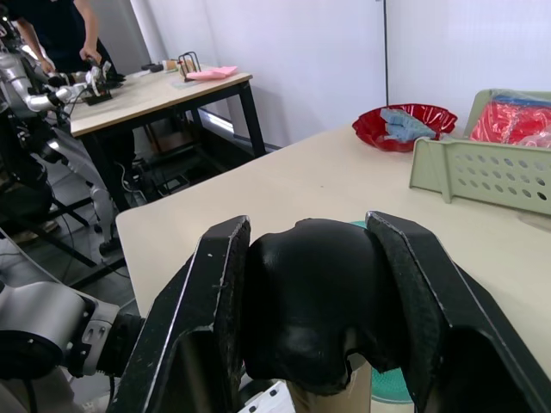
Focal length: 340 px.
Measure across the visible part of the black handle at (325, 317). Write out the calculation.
Real span ≈ 4.1 cm
Edges: (325, 219), (325, 395)
Span in the image = 395 − 219 = 176 px
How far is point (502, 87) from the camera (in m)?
0.755
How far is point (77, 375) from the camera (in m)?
0.318
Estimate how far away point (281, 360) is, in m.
0.067
